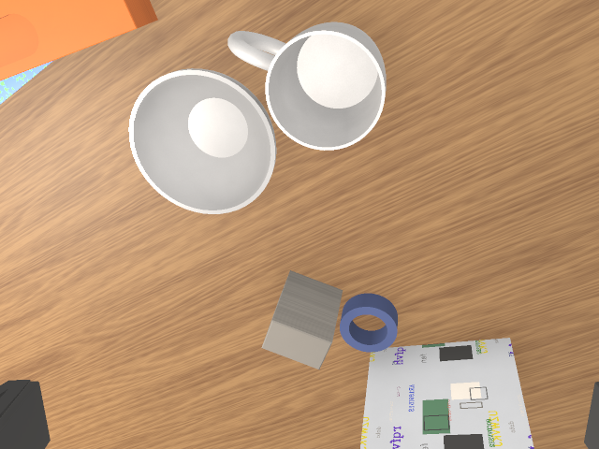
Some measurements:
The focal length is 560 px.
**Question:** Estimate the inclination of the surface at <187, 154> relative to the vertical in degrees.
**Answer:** 50

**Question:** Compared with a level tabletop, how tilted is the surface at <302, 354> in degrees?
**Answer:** 0

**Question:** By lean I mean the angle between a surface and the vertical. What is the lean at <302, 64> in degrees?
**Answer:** 89

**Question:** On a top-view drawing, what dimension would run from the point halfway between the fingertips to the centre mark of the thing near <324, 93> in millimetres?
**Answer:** 36

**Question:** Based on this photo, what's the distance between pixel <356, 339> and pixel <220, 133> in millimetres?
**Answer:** 205

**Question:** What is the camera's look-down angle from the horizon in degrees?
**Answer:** 59

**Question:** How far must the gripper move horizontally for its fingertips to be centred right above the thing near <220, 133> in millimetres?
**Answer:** 137

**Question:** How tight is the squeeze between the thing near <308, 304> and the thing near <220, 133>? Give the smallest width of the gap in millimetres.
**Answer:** 81

